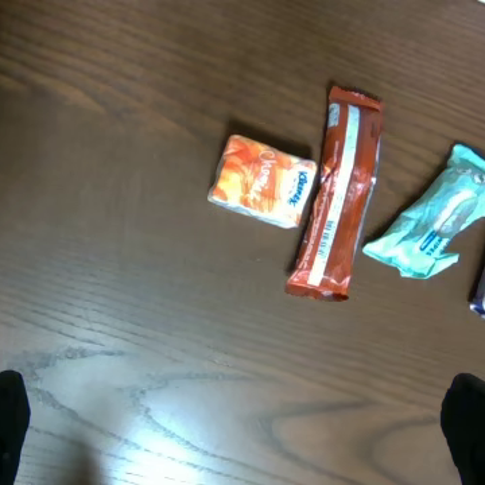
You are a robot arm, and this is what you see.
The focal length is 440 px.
Operator: Horizontal alignment with the mint-green packet near (473, 193) requires moving which way, left or right?
Robot: Right
Operator: Horizontal alignment with the orange packet near (319, 278) requires moving which way, left or right?
Robot: Right
Operator: how far forward along the tool axis is the orange packet near (319, 278) relative to the finger tips
Robot: ~23.2 centimeters
Operator: How far should the end effector advance along its axis to be level with the mint-green packet near (473, 193)?
Robot: ~25.6 centimeters
